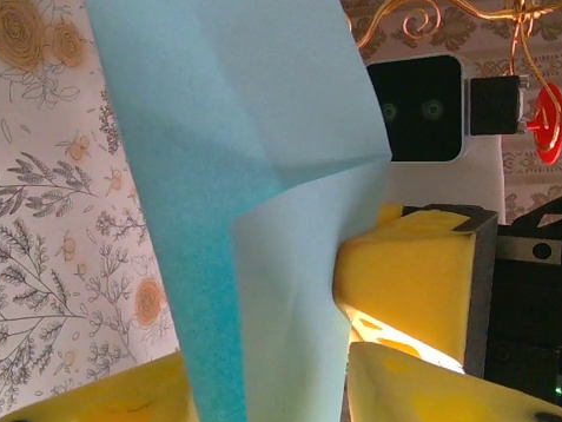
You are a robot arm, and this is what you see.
the spot at pixel (79,305) distance from lens: 29.3cm
viewer distance to the spot at pixel (86,258): 30.2cm
further back: the spot at pixel (528,277) or the spot at pixel (91,305): the spot at pixel (91,305)
the spot at pixel (266,309) distance from viewpoint: 8.6cm
measured depth of the spot at pixel (53,150): 27.2cm
camera-to-spot at pixel (94,384) distance: 7.5cm
